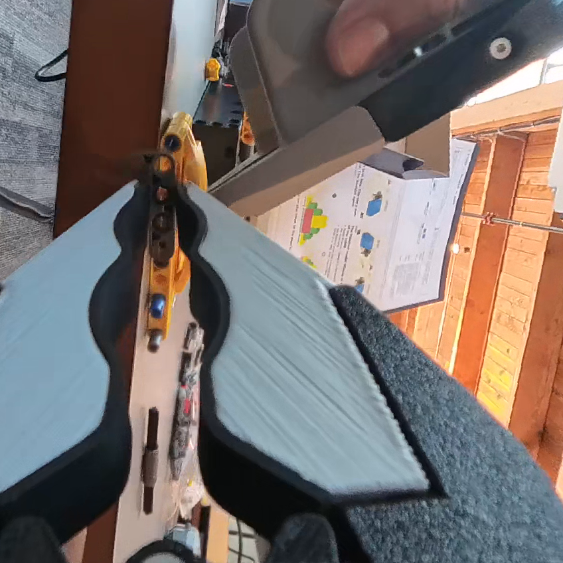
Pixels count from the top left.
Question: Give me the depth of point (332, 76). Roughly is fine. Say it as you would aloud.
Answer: seven inches

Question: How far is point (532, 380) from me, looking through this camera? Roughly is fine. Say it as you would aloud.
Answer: two hundred two inches

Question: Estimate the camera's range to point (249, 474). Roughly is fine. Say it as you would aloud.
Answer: three inches

